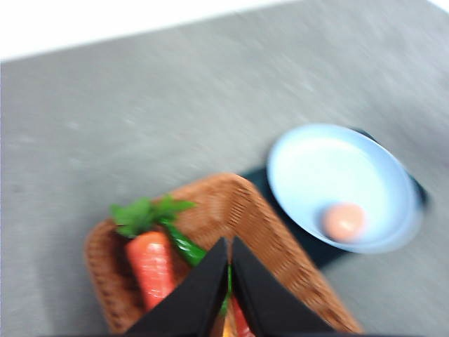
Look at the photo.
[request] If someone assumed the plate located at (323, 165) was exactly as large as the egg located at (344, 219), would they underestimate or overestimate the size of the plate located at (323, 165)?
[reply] underestimate
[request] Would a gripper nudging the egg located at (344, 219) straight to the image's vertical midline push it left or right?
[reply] left
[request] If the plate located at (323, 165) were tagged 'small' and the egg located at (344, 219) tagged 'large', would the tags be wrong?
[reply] yes
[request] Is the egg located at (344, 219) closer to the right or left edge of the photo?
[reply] right
